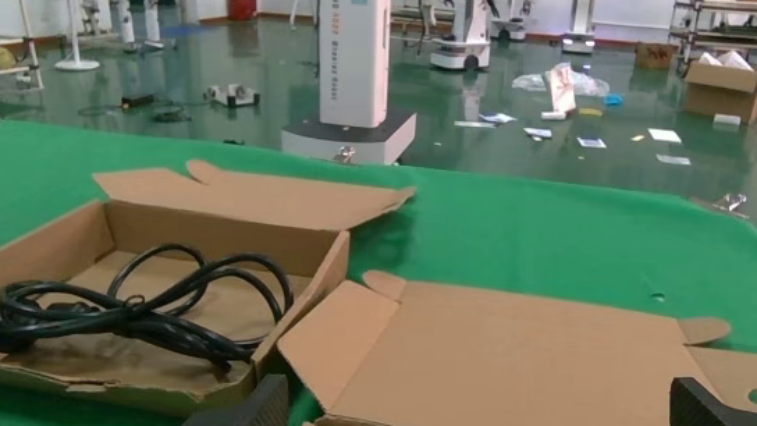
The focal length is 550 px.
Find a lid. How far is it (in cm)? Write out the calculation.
Position in the image: (256, 198)
Opposite edges: (95, 174), (386, 212)
Size in pixels = √((386 - 95)² + (212 - 174)²) = 293 px
Actual size ≈ 31.3 cm
Distance from the camera = focal length · actual size / size in pixels = 550 · 31.3 / 293 = 58.8 cm
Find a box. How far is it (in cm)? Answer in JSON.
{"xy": [219, 212], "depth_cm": 52.2}
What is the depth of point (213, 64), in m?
5.338
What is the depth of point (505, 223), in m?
0.651
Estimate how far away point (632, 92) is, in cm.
512.1
